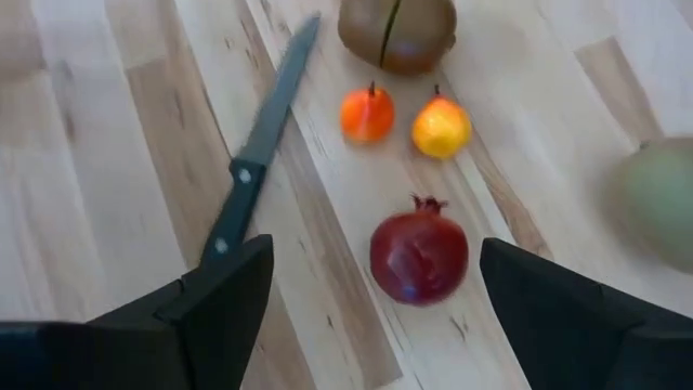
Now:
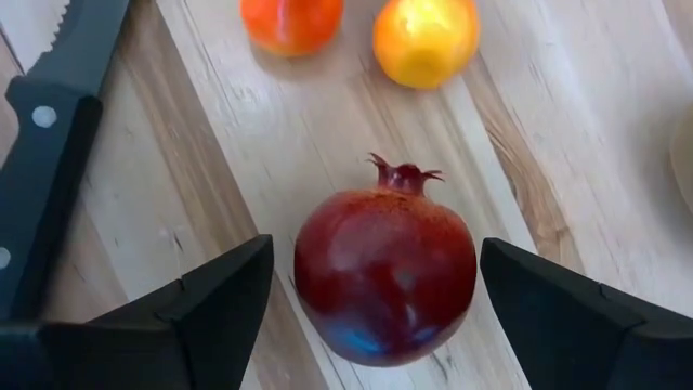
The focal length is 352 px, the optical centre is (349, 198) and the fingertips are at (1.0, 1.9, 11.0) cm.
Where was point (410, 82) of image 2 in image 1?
[433, 154]
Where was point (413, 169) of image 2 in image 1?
[432, 199]
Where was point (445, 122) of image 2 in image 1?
[458, 177]
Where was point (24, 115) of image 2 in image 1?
[236, 177]
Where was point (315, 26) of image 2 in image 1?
[380, 128]
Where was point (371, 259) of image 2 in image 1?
[410, 244]
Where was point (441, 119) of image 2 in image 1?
[455, 175]
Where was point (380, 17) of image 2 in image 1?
[414, 122]
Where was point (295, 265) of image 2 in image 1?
[370, 251]
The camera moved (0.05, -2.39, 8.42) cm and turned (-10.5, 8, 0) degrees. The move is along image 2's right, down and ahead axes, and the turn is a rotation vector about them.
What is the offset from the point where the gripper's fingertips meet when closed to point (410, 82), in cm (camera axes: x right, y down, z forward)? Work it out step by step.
Same point in image 1: (433, 154)
Lens distortion: small
Without the rotation = (433, 154) rotated by (10.5, -8, 0) degrees = (385, 88)
Parallax in x = 385 - 410 = -25 px
Pixels from centre = 385 - 349 = 36 px
Depth = (focal length * move right - pixels from centre * move ahead) / parallax = (352 * 0.05 - 36 * 8.42) / (-25) = (17.6 - 303.12) / (-25) = -285.52 / (-25) = 11.4 cm
Right of the camera = (x - centre x) * depth / focal length = (410 - 349) * 11.4 / 352 = 2.0 cm
Down from the camera = (y - centre y) * depth / focal length = (82 - 198) * 11.4 / 352 = -3.8 cm
From the fingertips = (right, down, depth) - fingertips = (2.0, -3.8, 11.4) - (1.0, 1.9, 11.0) = (1.0, -5.7, 0.4) cm
Would closing now pinch that exact spot? no
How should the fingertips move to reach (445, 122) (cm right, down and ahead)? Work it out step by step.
Same point in image 1: (458, 177)
Lens distortion: small
Without the rotation = (458, 177) rotated by (10.5, -8, 0) degrees = (408, 113)
Parallax in x = 408 - 445 = -37 px
Pixels from centre = 408 - 349 = 59 px
Depth = (focal length * move right - pixels from centre * move ahead) / parallax = (352 * 0.05 - 59 * 8.42) / (-37) = (17.6 - 496.78) / (-37) = -479.18 / (-37) = 13.0 cm
Right of the camera = (x - centre x) * depth / focal length = (445 - 349) * 13.0 / 352 = 3.5 cm
Down from the camera = (y - centre y) * depth / focal length = (122 - 198) * 13.0 / 352 = -2.8 cm
From the fingertips = (right, down, depth) - fingertips = (3.5, -2.8, 13.0) - (1.0, 1.9, 11.0) = (2.5, -4.7, 2.0) cm
Would closing now pinch that exact spot? no
